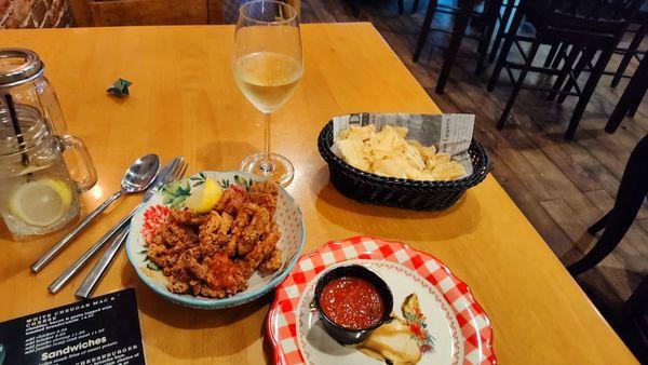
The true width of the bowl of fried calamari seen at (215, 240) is 0.185 metres.
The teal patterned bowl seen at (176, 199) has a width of 0.191 metres.
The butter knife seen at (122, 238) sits 0.625 metres from the camera.
